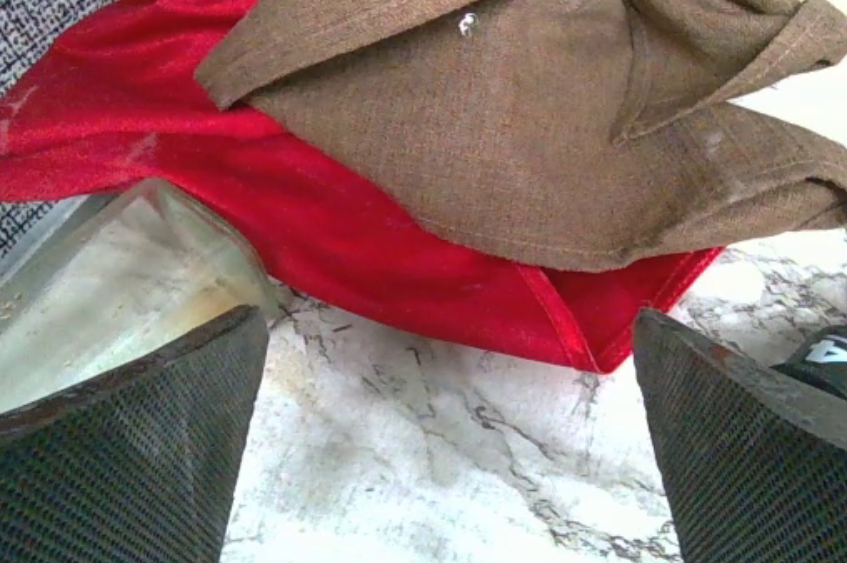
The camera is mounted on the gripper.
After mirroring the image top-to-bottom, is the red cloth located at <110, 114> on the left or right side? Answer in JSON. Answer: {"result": "left"}
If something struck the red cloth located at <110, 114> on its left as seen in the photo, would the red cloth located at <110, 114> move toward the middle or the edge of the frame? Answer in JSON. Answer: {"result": "the middle"}
